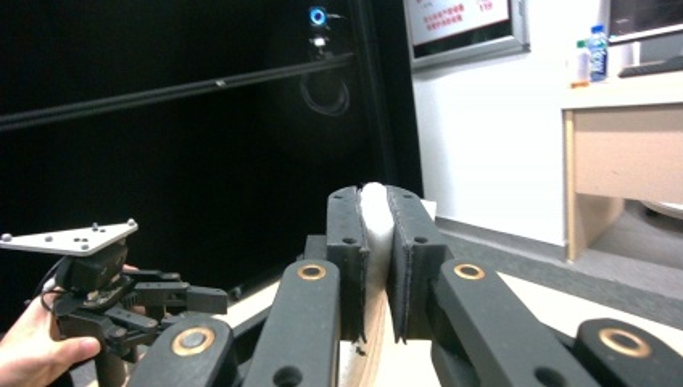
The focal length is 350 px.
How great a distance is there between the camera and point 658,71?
1.230 metres

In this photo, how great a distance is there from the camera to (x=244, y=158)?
4.777 feet

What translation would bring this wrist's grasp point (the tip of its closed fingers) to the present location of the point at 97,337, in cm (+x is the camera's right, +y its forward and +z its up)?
(-20.2, 16.3, -10.8)

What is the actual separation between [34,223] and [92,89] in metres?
0.454

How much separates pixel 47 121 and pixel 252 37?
2.466ft

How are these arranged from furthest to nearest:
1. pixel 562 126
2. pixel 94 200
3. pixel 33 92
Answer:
pixel 562 126 > pixel 94 200 > pixel 33 92

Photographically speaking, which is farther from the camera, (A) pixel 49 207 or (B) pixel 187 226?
(B) pixel 187 226

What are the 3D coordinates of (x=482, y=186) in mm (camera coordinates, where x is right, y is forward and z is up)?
(694, 1713, 33)

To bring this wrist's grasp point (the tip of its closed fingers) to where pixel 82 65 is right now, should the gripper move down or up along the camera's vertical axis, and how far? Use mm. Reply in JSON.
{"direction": "up", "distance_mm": 406}

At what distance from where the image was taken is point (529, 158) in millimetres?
1485

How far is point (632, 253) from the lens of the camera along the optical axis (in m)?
1.442

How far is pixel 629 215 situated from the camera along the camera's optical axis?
1.715 meters

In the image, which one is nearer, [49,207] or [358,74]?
[49,207]

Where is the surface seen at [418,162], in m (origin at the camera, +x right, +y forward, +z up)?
(0.386, 1.753, 0.155)

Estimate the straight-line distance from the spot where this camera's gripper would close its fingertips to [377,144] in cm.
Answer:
166.5

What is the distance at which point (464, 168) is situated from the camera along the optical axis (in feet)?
5.747

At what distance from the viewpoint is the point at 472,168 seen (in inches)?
67.67

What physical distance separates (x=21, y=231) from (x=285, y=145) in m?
0.944

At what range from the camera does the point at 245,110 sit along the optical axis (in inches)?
56.26

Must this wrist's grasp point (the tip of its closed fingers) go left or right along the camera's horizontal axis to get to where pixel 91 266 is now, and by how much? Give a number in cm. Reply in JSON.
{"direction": "left", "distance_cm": 22.3}

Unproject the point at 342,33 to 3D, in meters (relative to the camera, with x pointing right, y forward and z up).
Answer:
(0.007, 1.638, 0.750)

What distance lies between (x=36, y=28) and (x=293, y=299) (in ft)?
4.552

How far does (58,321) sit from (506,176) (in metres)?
1.654

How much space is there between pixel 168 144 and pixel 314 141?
0.633 m

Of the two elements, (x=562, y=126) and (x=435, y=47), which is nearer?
(x=562, y=126)

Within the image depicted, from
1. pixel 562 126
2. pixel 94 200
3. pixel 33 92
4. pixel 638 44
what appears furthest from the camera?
pixel 638 44

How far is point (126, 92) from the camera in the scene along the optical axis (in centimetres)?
116.6
